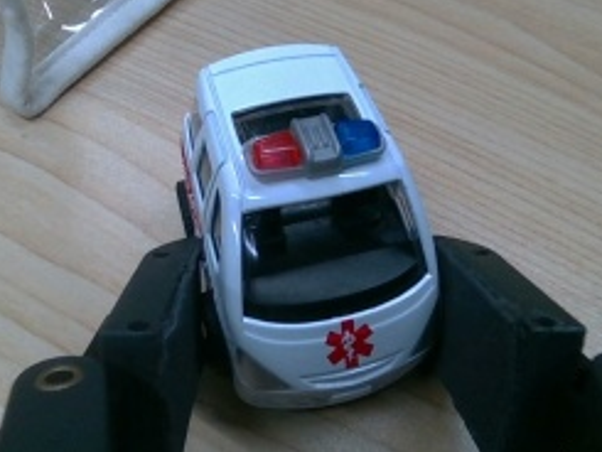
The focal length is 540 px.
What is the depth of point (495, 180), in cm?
13.1
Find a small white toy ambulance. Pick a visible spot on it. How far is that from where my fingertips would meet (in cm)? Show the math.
Where the fingertips would meet: pixel (311, 281), depth ≈ 11.2 cm
Small white toy ambulance: pixel (308, 217), depth ≈ 8.6 cm
Forward = object depth − fingertip depth = 8.6 − 11.2 = -2.6 cm
Right of the fingertips ≈ -0.3 cm
Down from the fingertips ≈ -1.2 cm
Distance = √(forward² + right² + down²) = √((-2.6)² + (-0.3)² + (-1.2)²) = 2.9 cm
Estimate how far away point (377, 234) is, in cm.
8.5
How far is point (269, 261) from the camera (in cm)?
8.2
